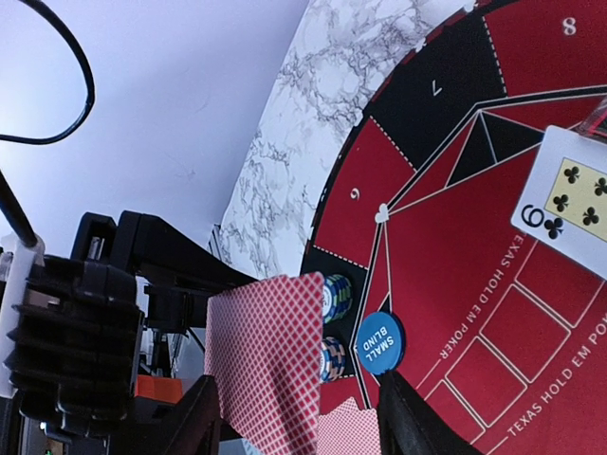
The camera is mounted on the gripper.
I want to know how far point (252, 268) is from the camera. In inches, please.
Somewhere near 18.6 in.

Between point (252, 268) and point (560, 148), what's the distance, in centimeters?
Close to 40.9 cm.

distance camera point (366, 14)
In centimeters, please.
The camera is 32.7 cm from point (366, 14).

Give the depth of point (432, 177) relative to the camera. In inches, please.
8.6 in.

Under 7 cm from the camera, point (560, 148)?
no

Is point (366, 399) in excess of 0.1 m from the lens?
yes

